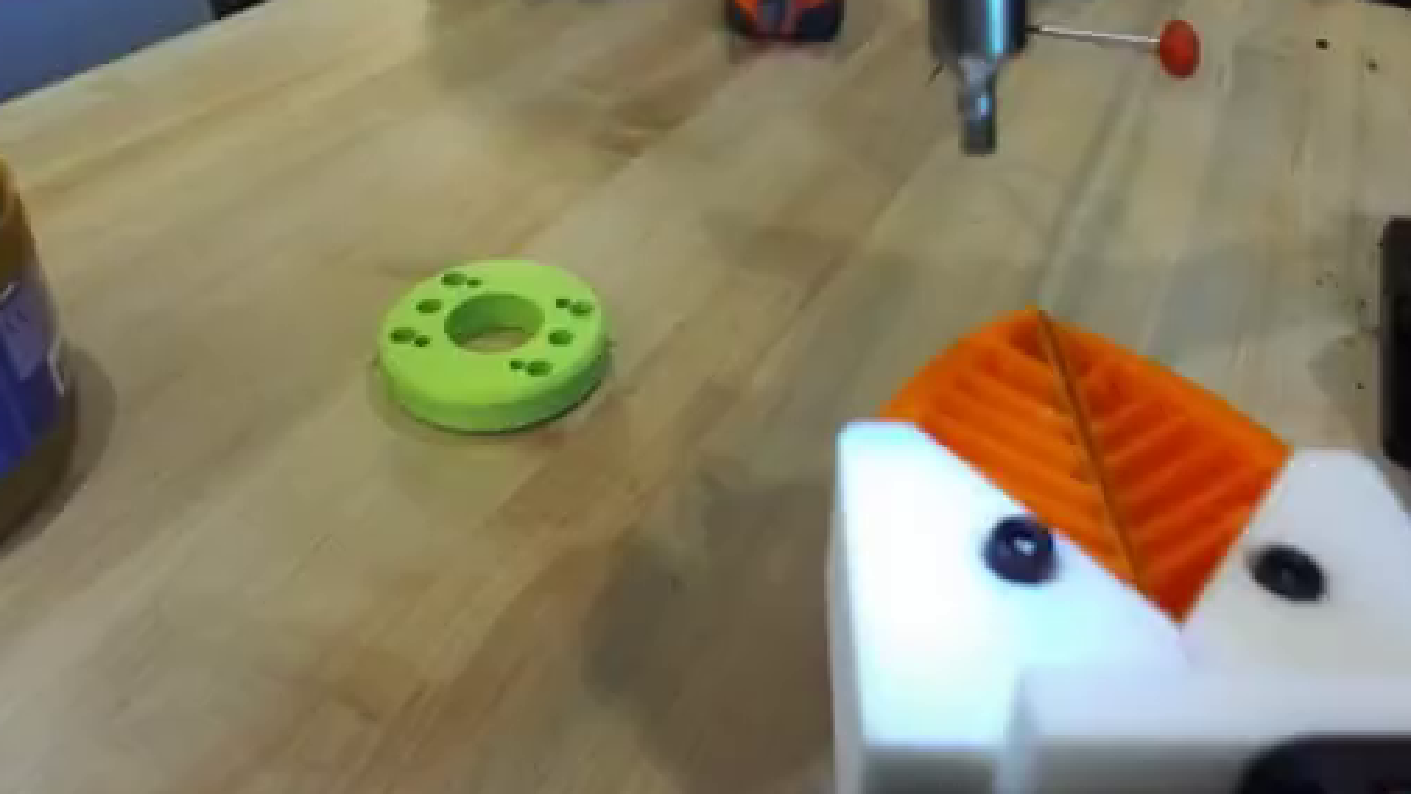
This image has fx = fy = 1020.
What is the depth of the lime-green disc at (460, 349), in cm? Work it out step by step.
Actual span ≈ 8.5 cm
Edge pixels: (380, 358), (605, 333)
Span in pixels = √((605 − 380)² + (358 − 333)²) = 226 px
Depth = focal length × actual span ÷ span in pixels = 1020 × 8.5 ÷ 226 = 38.4 cm
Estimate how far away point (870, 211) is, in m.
0.533
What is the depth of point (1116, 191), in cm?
56.9
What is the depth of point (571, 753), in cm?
29.1
